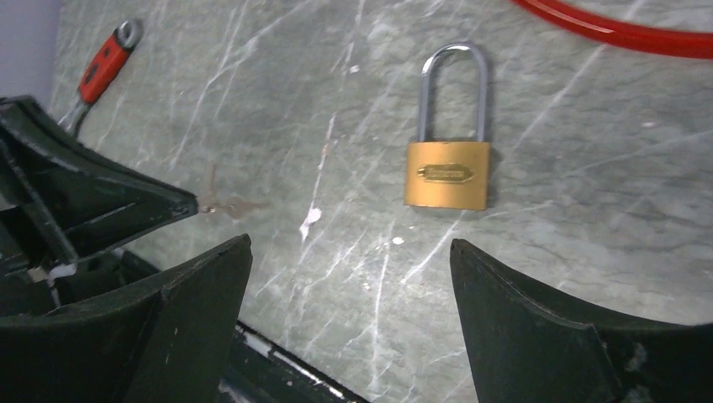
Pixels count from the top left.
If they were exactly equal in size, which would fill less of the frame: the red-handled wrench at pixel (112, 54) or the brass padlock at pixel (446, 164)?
the red-handled wrench
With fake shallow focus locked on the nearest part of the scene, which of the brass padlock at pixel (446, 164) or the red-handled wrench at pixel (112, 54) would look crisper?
the brass padlock
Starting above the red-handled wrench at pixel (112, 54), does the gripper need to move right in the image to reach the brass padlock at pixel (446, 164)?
yes
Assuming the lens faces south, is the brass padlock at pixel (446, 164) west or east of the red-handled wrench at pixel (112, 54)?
west
